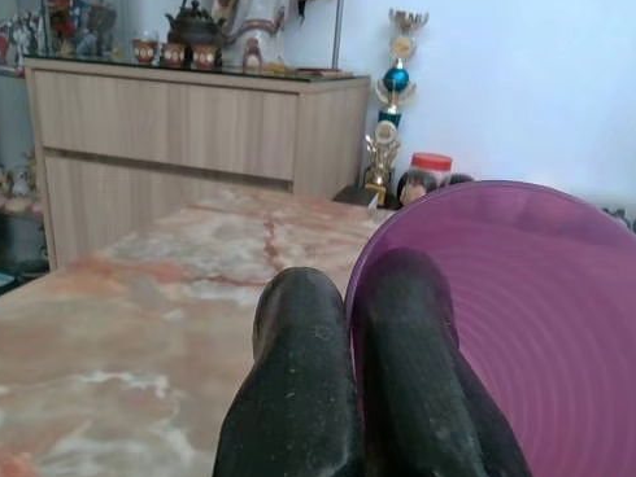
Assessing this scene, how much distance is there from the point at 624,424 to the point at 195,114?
3.207ft

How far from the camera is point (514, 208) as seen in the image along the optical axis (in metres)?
0.108

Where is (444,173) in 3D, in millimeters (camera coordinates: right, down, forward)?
(308, -159, 1313)

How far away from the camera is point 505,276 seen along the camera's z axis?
0.125 m

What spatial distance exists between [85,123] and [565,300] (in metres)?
1.115

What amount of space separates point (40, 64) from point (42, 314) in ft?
2.669

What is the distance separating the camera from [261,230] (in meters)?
0.692

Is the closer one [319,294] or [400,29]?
[319,294]

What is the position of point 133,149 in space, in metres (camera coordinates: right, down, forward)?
(-0.373, -0.176, 1.056)

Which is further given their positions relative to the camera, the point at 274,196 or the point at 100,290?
the point at 274,196

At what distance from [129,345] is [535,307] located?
0.345 m

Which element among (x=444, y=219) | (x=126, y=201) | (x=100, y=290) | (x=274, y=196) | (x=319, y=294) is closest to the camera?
(x=319, y=294)

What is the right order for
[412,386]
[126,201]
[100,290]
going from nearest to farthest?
[412,386]
[100,290]
[126,201]

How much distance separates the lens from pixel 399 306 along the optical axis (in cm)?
8.0

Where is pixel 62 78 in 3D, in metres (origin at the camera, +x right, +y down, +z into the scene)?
(-0.510, -0.318, 1.051)

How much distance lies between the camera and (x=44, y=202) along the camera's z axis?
3.816ft

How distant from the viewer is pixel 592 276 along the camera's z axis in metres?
0.108

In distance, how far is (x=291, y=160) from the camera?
973 mm

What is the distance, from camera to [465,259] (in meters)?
0.124

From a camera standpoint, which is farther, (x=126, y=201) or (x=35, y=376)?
(x=126, y=201)

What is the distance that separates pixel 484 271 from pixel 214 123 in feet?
3.032

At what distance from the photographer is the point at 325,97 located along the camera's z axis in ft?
3.501

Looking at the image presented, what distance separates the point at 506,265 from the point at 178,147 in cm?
97.5
